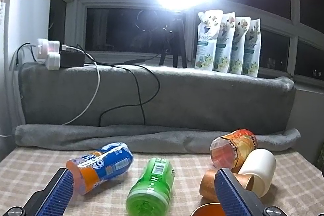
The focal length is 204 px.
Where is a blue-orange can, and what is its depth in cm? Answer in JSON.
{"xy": [100, 168], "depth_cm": 34.5}
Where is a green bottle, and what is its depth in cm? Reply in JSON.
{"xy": [152, 191], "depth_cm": 27.4}
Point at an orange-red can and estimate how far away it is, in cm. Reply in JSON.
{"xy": [233, 148], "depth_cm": 39.7}
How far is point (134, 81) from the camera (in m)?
0.499
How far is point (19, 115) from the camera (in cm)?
50.3
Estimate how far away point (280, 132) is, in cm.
56.8
